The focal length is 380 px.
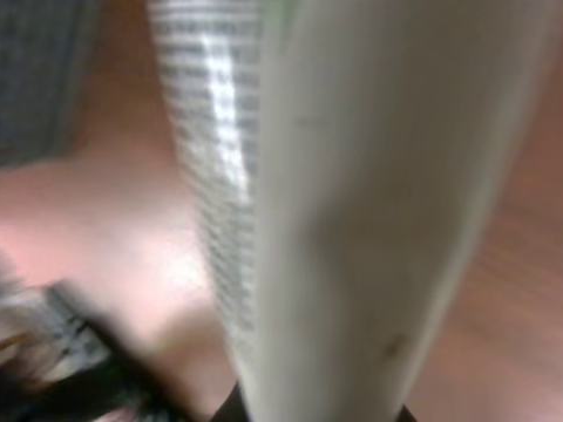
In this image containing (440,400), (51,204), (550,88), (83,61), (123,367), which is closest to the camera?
(550,88)

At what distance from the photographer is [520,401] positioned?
0.261m

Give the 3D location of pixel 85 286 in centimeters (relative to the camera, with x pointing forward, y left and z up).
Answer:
(54.7, 26.9, -10.4)

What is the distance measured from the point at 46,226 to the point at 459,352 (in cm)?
58.5

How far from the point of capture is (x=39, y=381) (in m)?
0.433

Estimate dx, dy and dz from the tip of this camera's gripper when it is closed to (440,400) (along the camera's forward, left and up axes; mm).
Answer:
(198, -119, -117)

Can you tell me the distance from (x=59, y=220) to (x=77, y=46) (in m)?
0.246

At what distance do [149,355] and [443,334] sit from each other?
1.164 feet

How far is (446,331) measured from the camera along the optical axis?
11.35 inches

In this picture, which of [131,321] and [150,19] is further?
[131,321]

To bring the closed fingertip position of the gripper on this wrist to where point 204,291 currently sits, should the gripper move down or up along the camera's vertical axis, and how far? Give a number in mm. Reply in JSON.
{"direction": "down", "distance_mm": 53}

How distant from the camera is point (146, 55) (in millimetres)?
464

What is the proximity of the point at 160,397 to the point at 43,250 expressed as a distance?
11.88 inches

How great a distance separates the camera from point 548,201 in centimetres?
24.8

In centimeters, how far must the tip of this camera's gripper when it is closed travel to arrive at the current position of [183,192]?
36.7

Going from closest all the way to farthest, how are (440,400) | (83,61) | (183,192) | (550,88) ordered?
(550,88)
(440,400)
(183,192)
(83,61)

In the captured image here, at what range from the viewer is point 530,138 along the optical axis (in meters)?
0.252

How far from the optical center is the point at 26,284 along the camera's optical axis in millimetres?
634

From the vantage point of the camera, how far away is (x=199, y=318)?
43.2 centimetres

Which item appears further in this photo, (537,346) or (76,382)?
(76,382)

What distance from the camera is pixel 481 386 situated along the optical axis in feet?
0.903

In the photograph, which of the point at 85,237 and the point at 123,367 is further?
the point at 85,237

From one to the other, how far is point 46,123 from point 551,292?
0.622 metres

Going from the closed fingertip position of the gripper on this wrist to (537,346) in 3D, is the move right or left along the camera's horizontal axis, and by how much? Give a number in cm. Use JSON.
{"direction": "right", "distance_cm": 17.4}

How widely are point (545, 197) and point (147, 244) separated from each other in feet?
1.363

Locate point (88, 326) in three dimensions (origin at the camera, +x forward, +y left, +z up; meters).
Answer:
(0.533, 0.258, -0.155)

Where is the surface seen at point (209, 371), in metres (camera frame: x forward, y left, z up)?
(0.427, 0.078, -0.176)
